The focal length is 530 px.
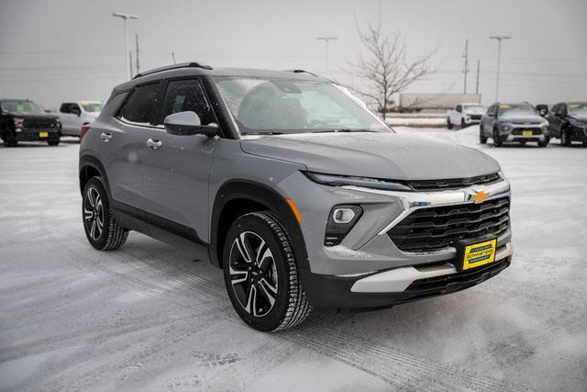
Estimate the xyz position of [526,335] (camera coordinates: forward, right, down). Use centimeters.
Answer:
(348, 152, 91)

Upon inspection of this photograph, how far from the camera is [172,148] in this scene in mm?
4207

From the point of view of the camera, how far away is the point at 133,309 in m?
3.93

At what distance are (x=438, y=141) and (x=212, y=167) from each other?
1.66 metres

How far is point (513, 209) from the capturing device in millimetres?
7832

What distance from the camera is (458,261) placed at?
314 centimetres

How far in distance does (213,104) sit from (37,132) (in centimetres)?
1961

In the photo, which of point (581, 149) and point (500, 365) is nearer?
point (500, 365)

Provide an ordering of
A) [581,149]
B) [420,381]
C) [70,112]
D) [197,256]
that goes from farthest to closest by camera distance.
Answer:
[70,112], [581,149], [197,256], [420,381]

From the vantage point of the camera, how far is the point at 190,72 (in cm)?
432

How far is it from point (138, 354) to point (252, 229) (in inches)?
39.7

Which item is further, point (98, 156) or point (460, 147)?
point (98, 156)

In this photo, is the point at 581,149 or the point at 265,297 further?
the point at 581,149

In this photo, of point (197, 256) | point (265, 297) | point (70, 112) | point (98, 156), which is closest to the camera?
point (265, 297)

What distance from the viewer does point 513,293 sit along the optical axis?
14.0 ft

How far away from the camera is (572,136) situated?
792 inches

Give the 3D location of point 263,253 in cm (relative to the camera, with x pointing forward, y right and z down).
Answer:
(340, -19, 37)

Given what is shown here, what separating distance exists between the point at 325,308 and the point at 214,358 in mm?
723

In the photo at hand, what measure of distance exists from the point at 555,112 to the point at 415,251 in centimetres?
2047

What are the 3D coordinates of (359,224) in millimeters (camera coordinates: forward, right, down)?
(2949, 367, 157)

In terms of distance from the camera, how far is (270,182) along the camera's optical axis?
324 centimetres

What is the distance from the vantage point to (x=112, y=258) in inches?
213

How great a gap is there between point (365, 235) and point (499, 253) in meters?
1.10
